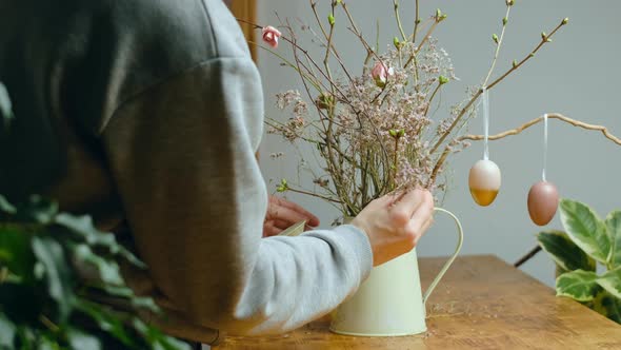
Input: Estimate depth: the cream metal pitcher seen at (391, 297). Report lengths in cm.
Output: 174.4
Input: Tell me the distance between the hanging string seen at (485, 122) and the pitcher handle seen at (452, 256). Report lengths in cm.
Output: 19.2
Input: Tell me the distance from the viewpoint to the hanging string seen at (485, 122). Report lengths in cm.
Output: 184.3
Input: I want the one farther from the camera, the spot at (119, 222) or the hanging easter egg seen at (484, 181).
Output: hanging easter egg seen at (484, 181)
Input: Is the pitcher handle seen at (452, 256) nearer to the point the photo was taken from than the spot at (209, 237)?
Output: no
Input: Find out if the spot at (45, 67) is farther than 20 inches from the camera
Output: yes
